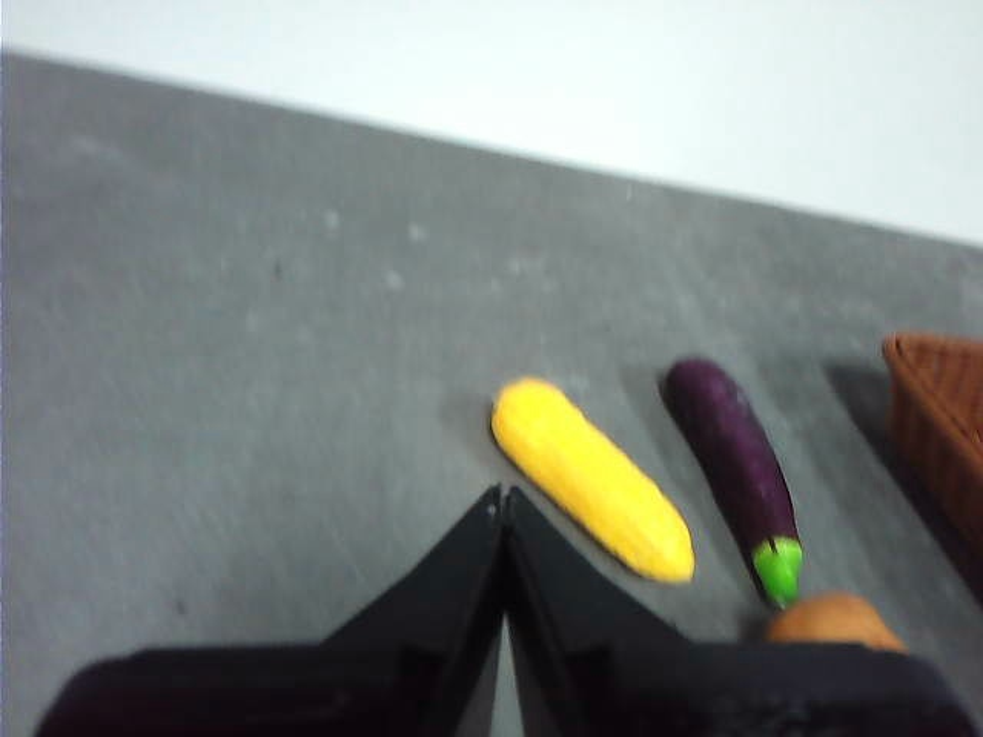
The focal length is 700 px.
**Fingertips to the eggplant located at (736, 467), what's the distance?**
Approximately 29.7 cm.

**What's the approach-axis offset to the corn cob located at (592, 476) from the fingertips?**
19.5 cm.

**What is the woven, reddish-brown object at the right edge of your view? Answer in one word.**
Basket

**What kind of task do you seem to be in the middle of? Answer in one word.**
Picking

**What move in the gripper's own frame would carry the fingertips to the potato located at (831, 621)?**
14.1 cm to the right, 13.4 cm down and 12.8 cm forward in the hand's frame.

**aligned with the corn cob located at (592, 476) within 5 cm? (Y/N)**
N

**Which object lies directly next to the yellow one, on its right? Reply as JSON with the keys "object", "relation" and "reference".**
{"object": "eggplant", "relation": "next to", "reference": "corn"}

